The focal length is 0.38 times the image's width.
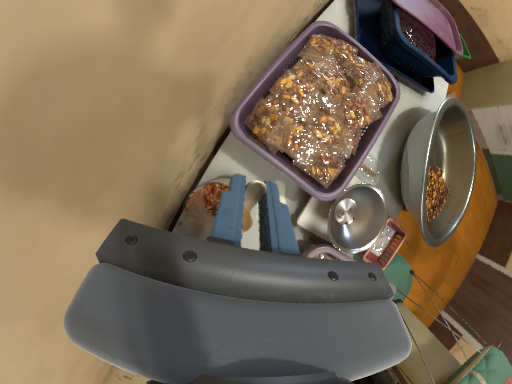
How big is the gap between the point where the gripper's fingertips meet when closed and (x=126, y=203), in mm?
153

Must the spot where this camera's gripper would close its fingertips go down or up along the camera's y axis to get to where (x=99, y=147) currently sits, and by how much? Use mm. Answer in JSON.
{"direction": "up", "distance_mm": 29}

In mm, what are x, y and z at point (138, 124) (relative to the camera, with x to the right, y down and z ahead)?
(-98, -56, 136)

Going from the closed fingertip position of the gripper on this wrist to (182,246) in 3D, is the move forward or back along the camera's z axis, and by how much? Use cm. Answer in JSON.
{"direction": "back", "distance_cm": 9.4}

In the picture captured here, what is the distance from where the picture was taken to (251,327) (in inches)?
1.60

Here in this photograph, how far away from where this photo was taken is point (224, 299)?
4.7cm

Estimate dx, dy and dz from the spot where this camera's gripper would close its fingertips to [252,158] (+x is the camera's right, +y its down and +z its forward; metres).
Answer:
(-0.005, -0.073, 0.287)

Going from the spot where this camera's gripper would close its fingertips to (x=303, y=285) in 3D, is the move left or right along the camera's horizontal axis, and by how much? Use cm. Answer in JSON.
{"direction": "right", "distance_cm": 1.8}

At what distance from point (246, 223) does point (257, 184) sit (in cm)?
13.9

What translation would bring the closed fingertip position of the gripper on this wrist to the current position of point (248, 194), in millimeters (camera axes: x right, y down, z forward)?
(-3, 5, -5)

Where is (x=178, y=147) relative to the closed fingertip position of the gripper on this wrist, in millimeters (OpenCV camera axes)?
(-107, -60, 104)

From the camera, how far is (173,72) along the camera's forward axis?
0.133 meters

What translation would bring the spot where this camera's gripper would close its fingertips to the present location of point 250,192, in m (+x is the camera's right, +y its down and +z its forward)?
(-0.001, 0.003, -0.009)

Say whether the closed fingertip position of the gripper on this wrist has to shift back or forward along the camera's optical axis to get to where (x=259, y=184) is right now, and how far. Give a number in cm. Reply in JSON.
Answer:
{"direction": "back", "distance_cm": 2.6}

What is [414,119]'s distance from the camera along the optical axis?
0.430 m

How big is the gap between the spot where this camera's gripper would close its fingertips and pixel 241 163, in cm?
29.6

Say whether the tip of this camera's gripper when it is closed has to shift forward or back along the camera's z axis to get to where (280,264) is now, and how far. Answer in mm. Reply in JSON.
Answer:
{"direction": "back", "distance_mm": 90}

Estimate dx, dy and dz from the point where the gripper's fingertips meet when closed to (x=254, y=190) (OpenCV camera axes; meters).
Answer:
(0.002, 0.002, -0.014)
